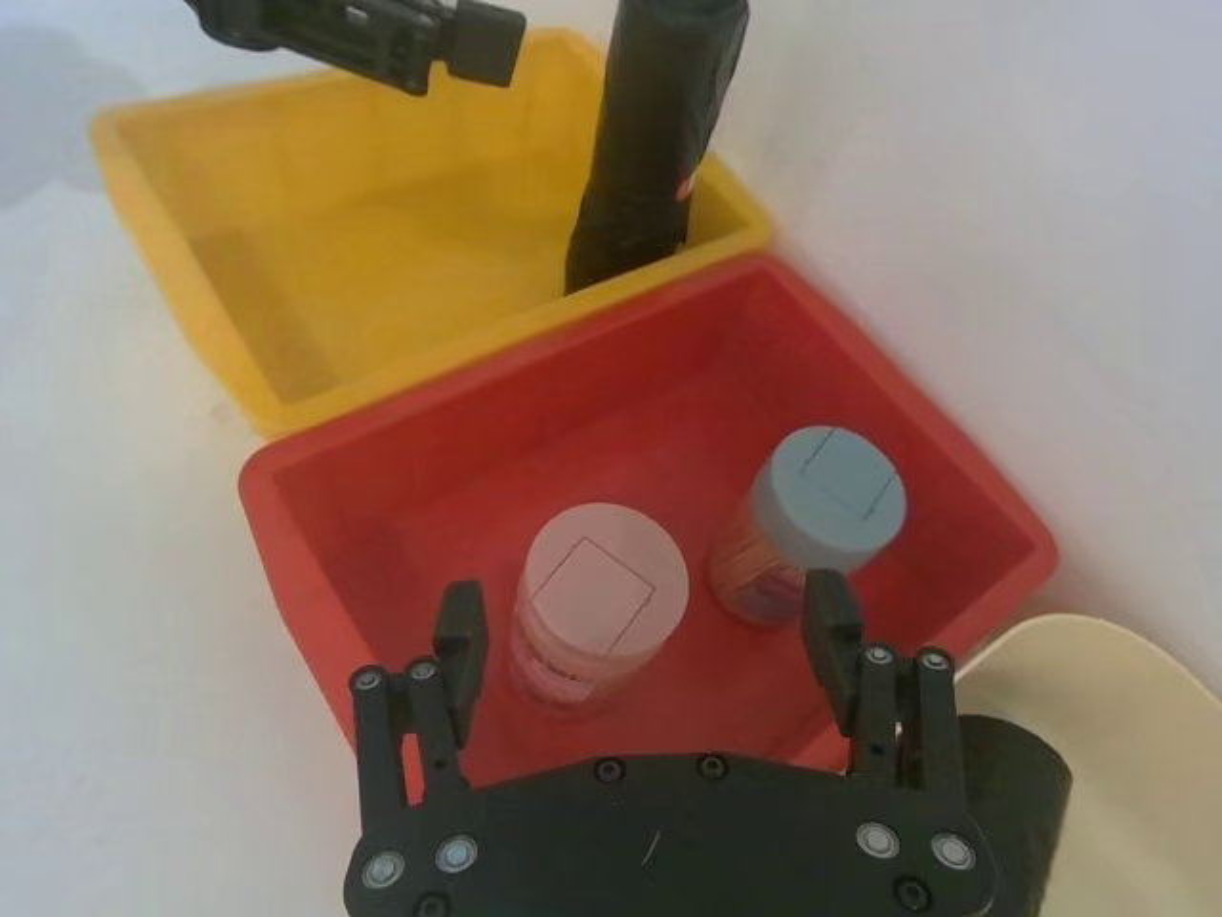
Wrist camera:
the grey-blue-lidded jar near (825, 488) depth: 10 inches
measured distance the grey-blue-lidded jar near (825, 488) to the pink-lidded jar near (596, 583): 3 inches
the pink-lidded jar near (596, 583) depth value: 9 inches
